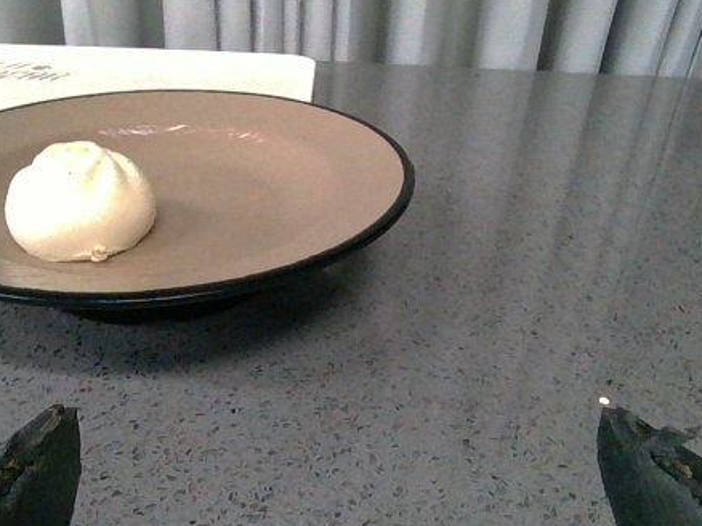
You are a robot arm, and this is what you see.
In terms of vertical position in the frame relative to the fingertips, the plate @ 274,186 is further up.
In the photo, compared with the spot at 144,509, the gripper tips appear higher.
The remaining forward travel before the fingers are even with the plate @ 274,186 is 212 millimeters.
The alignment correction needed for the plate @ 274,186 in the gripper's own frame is 8 millimeters to the left and 44 millimeters down.
